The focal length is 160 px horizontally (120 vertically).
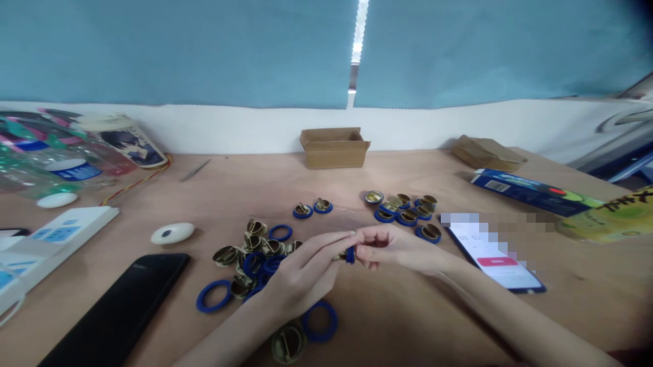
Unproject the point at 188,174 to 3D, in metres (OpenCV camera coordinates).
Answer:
(-0.424, -0.028, 0.468)

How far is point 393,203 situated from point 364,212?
0.226ft

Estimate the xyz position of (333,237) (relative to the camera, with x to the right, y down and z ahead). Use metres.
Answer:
(0.000, 0.086, 0.187)

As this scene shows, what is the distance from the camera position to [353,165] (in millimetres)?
500

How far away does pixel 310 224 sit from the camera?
0.332m

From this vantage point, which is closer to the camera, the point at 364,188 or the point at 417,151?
the point at 364,188

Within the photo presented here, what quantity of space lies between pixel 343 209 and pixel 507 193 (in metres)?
0.420

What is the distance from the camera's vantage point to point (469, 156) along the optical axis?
1.730ft

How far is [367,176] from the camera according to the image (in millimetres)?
473

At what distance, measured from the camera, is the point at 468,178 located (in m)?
0.466

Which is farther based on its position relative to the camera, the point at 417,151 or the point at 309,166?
the point at 417,151

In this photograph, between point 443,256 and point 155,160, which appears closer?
point 443,256

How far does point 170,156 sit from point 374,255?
0.734 m

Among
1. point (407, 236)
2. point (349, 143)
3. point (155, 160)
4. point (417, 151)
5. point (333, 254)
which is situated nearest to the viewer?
point (333, 254)

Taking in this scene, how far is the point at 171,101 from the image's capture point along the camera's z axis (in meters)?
0.430

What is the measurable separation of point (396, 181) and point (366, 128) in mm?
296

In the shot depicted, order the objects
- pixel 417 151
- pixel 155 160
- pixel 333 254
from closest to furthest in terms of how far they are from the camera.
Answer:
pixel 333 254 → pixel 155 160 → pixel 417 151

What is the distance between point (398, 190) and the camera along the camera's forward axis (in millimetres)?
424

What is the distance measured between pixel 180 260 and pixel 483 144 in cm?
82.3

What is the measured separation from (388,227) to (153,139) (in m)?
0.781

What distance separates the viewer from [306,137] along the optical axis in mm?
482

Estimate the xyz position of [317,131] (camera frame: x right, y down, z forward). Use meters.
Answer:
(-0.048, -0.201, 0.488)

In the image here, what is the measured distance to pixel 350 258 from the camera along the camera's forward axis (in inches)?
7.29
